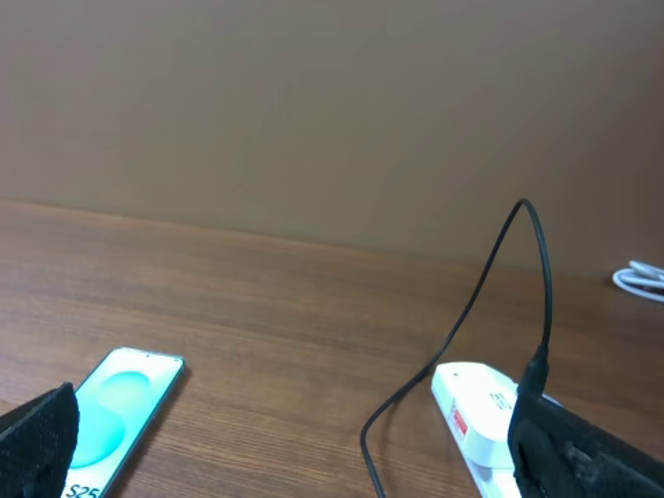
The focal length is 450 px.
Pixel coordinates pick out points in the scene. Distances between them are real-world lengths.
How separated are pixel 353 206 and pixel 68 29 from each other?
44.6cm

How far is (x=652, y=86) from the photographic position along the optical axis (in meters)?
0.526

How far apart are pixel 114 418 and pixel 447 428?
0.245m

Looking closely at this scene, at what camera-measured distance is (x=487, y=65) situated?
0.532 metres

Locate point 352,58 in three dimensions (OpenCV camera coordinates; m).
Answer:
(0.023, -0.229, 0.542)

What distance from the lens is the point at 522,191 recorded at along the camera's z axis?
586 millimetres

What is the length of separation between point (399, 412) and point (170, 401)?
0.178 meters

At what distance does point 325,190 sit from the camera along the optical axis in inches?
24.10

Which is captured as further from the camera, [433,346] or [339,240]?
[339,240]

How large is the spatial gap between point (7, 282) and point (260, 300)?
278mm

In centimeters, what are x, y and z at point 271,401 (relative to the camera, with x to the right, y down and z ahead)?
(-4.8, 12.0, 35.0)

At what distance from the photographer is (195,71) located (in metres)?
0.565

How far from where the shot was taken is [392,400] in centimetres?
36.6

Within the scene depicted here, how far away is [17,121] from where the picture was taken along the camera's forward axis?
2.029 ft

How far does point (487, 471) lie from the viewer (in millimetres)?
289

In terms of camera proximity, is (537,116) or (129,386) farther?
(537,116)

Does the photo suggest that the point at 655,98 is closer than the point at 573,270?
Yes
